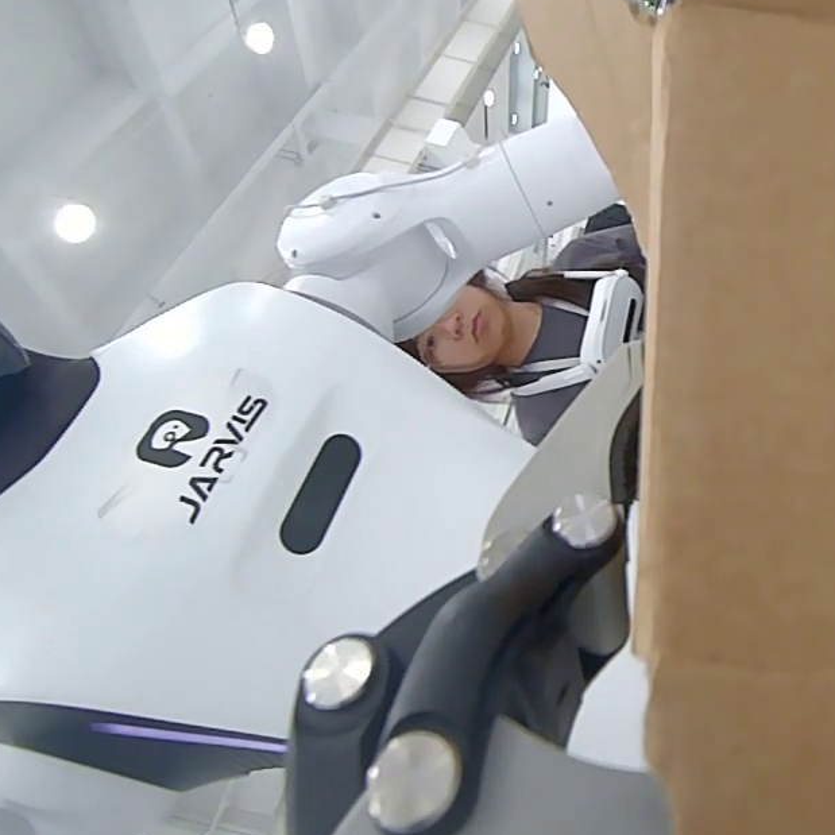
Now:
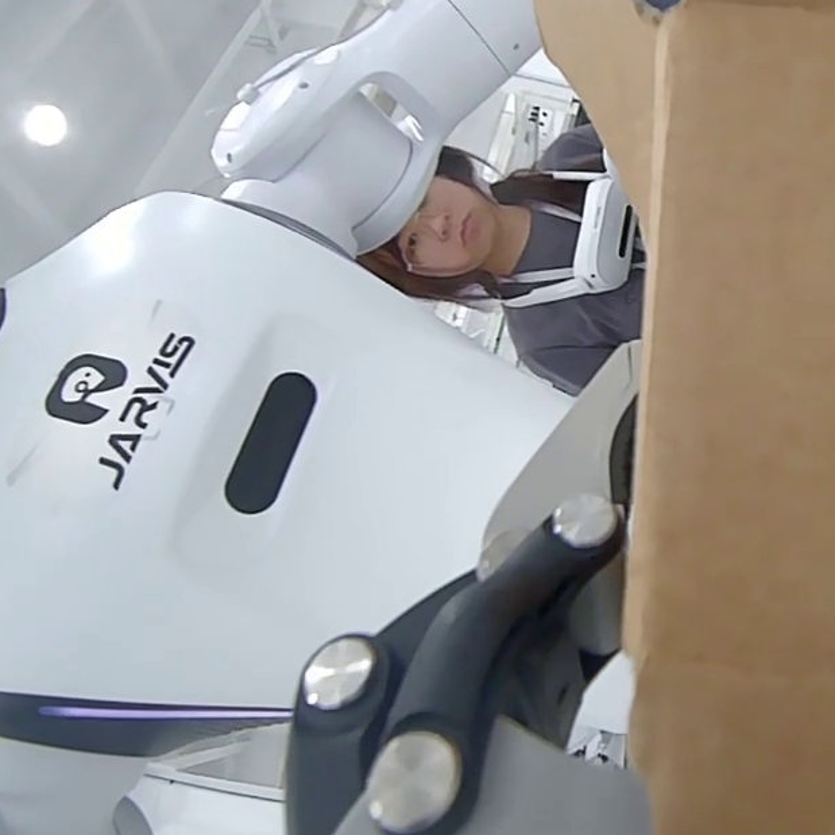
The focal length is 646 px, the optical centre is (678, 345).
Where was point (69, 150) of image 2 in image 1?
[95, 247]
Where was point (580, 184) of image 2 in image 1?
[589, 281]
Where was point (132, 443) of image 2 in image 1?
[209, 485]
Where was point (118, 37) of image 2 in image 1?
[154, 144]
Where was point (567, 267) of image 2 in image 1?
[574, 356]
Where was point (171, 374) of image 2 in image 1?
[246, 429]
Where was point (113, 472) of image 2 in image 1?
[191, 509]
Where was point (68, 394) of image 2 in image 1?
[157, 442]
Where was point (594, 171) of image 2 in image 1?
[602, 270]
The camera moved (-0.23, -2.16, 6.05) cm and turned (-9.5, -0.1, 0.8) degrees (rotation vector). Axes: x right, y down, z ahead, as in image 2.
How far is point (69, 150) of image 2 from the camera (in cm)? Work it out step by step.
Match in image 1: (95, 247)
Lens distortion: too large to triangulate
Estimated depth ≈ 382.5 cm
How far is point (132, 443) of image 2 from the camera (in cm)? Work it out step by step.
Match in image 1: (209, 485)
Lens distortion: too large to triangulate
Estimated depth ≈ 27.1 cm
